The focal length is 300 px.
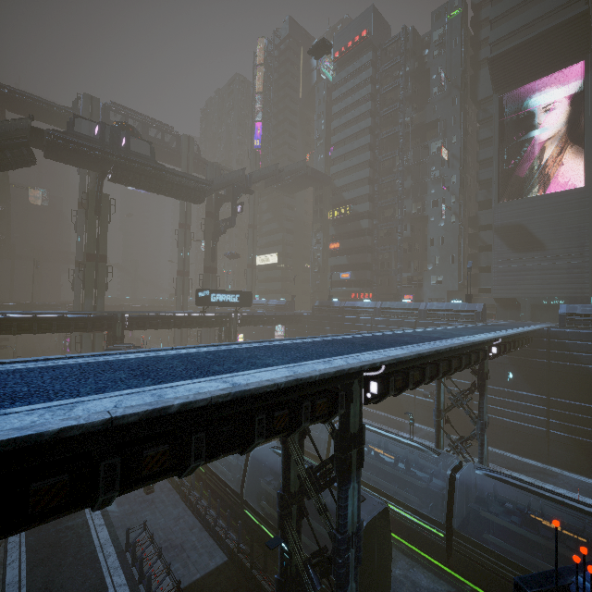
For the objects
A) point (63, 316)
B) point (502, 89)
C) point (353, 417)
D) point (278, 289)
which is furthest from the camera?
point (278, 289)

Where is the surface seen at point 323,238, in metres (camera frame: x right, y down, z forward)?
(5.67, -12.01, 61.47)

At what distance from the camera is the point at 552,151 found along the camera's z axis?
164ft

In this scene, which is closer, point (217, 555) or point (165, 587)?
point (165, 587)

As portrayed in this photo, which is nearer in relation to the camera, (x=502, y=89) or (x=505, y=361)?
(x=505, y=361)

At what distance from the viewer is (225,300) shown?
1432 inches

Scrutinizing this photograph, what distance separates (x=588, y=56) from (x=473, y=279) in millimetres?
27224

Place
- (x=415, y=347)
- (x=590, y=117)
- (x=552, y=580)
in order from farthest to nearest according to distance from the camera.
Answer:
(x=590, y=117)
(x=415, y=347)
(x=552, y=580)

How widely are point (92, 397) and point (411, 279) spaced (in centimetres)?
5077

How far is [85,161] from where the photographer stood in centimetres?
3397

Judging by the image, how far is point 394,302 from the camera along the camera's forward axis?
3800cm

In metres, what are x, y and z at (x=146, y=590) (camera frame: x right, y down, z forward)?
(-6.64, 13.09, 13.15)

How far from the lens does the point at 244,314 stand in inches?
1615

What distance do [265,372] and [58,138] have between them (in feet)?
127

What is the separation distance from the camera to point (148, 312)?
3369 centimetres

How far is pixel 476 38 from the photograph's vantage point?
4416 cm

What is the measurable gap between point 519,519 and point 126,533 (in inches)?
778

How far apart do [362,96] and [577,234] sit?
40.6 m

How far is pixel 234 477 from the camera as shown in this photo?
20.5 metres

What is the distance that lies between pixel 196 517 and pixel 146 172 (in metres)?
36.5

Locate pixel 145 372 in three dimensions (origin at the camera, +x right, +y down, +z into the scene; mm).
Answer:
(-2898, 1471, 5707)

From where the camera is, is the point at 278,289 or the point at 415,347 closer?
the point at 415,347

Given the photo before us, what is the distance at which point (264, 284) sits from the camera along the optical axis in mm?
76312
